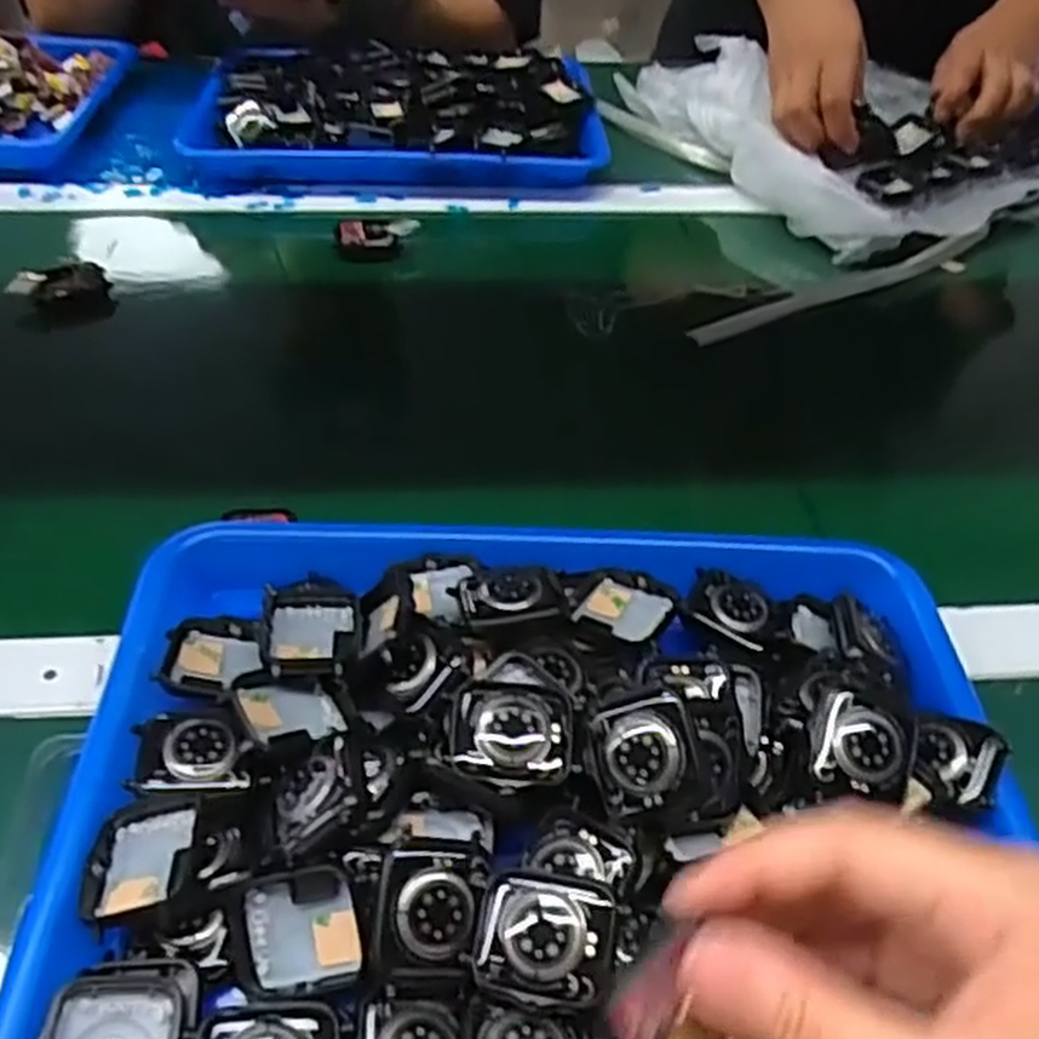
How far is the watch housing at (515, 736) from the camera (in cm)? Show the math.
Opposite edges: (444, 732), (572, 732)
True size ≈ 4.3 cm
Apparent size = 572 − 444 = 128 px
Focal length ≈ 950 px
Depth = focal length × true size / apparent size = 950 × 4.3 / 128 = 31.9 cm
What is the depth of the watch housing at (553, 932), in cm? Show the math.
Opposite edges: (475, 942), (613, 942)
True size ≈ 4.0 cm
Apparent size = 613 − 475 = 138 px
Depth = focal length × true size / apparent size = 950 × 4.0 / 138 = 27.5 cm
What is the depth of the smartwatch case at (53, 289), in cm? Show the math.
Opposite edges: (6, 294), (106, 277)
True size ≈ 6.5 cm
Apparent size = √((106 − 6)² + (294 − 277)²) = 101 px
Depth = focal length × true size / apparent size = 950 × 6.5 / 101 = 61.1 cm
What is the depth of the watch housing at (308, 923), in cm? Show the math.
Opposite edges: (301, 870), (300, 994)
True size ≈ 3.8 cm
Apparent size = √((301 − 300)² + (994 − 870)²) = 124 px
Depth = focal length × true size / apparent size = 950 × 3.8 / 124 = 29.1 cm
